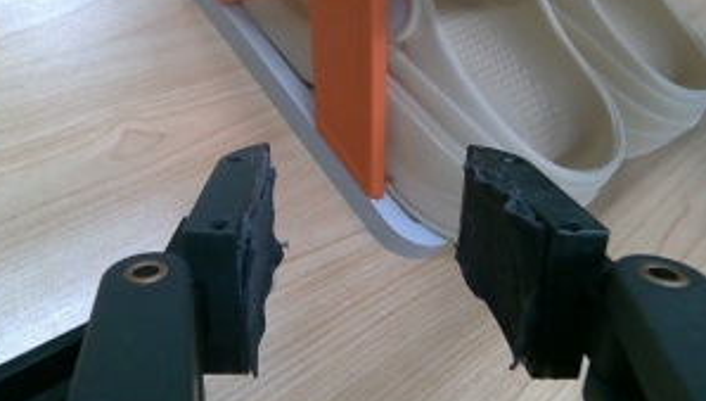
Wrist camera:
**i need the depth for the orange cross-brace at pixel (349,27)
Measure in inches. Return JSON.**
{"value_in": 6.8}

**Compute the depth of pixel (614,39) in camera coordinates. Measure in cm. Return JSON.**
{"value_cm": 23.4}

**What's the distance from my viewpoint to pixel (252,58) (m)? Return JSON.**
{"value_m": 0.218}

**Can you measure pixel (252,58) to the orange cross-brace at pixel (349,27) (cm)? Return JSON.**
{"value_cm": 6.3}

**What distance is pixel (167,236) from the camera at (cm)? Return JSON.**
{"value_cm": 17.4}

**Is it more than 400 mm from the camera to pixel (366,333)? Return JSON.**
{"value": false}

